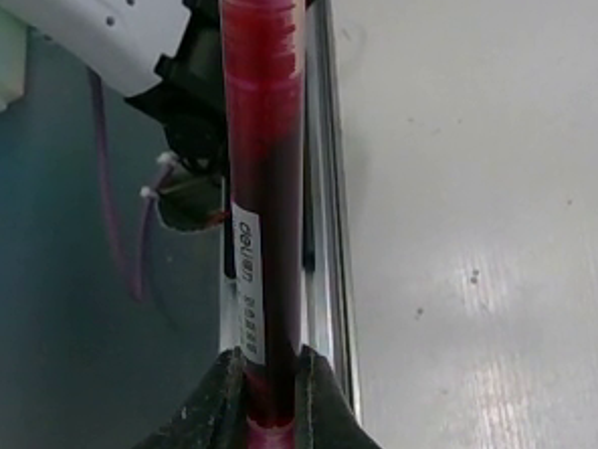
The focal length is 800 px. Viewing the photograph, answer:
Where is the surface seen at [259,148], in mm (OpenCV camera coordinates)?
(-5, -9, 100)

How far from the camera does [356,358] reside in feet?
1.682

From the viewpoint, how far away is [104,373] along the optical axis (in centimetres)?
61.1

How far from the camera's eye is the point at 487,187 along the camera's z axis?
51.9cm

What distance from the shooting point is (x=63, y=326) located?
654mm

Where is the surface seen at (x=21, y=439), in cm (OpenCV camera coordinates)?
(-22.2, 17.2, 62.4)

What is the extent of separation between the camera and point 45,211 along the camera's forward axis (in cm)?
73.0

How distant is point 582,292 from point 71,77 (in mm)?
548

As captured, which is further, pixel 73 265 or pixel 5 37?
pixel 5 37

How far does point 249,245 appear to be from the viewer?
11.0cm

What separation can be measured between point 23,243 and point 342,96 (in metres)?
0.327

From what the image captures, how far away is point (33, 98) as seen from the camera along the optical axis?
2.678 feet

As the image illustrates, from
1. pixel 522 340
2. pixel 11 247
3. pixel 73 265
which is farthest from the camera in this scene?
pixel 11 247

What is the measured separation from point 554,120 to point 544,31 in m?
0.073

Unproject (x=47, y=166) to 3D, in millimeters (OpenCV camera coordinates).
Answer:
(-238, -54, 756)

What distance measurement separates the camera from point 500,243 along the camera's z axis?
0.498 metres

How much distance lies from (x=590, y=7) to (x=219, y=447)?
1.706 feet

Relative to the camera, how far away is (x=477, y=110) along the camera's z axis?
1.803 feet

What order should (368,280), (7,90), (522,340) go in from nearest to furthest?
(522,340)
(368,280)
(7,90)

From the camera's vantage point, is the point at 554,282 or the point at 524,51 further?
the point at 524,51

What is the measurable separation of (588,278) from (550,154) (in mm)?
89

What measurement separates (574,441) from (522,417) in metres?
0.032

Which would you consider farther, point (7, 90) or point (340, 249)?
point (7, 90)
